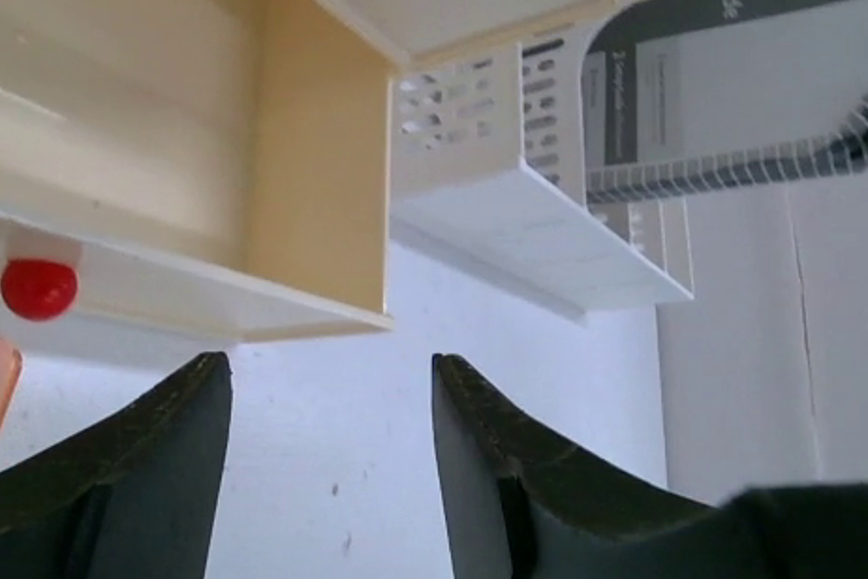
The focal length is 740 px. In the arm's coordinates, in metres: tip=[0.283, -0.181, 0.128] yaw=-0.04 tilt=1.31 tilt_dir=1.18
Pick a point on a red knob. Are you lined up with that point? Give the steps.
Red knob: at (40, 288)
Where the gripper would land if lowered vertically: (12, 404)
Error right in the image ≈ -0.018 m, ignoring height (the point only appears right of the landing spot because of the viewpoint)
Error up in the image ≈ 0.026 m
Image right, in the arm's axes = (cos(yaw), sin(yaw)) = (cos(-0.04), sin(-0.04)) = (0.999, -0.040)
Image up, in the arm's axes = (-sin(yaw), cos(yaw)) = (0.040, 0.999)
Move = error right * image right + error up * image up = -0.018 * (0.999, -0.040) + 0.026 * (0.040, 0.999) = (-0.017, 0.027) m
New position = tip + move = (0.283, -0.181) + (-0.017, 0.027) = (0.266, -0.154) m
Length of the move = sqrt((-0.017)^2 + 0.027^2) = 0.032 m
Lined up (within 0.02 m)? 0.032 >= 0.02, so no
